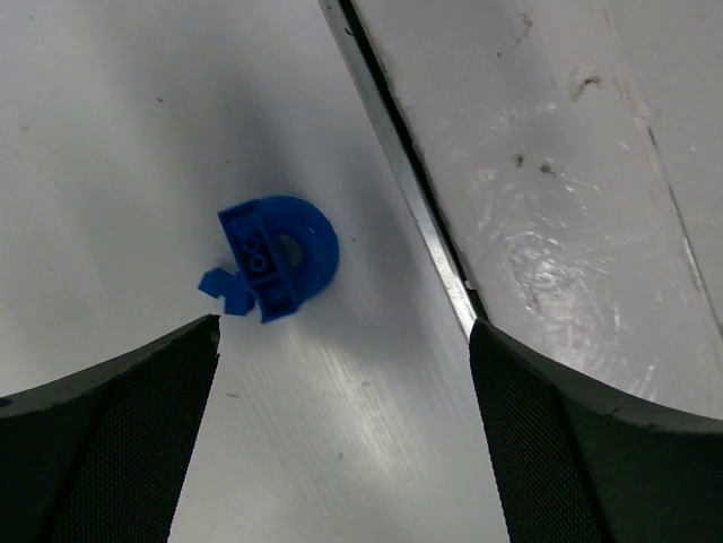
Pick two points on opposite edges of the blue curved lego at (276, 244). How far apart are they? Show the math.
Actual size ≈ 4.6 cm
Endpoints: (260, 307), (289, 196)
Size in the image = √((289 - 260)² + (307 - 196)²) = 115 px
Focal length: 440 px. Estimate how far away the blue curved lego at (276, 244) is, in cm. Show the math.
Depth = focal length · actual size / size in the image = 440 · 4.6 / 115 = 17.6 cm
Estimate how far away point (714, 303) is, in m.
0.19
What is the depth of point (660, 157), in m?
0.18
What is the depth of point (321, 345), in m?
0.20
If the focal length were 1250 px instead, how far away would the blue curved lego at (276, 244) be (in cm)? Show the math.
Depth = focal length · actual size / size in the image = 1250 · 4.6 / 115 = 50.0 cm
